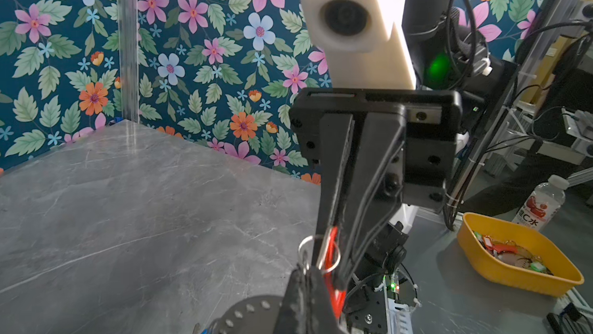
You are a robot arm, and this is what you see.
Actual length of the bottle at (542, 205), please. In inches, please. 6.1 in.
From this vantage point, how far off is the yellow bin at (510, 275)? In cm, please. Somewhere near 58.8 cm.
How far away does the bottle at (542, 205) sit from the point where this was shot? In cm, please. About 73.4 cm.
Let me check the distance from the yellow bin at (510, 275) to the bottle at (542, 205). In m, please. Approximately 0.268 m.
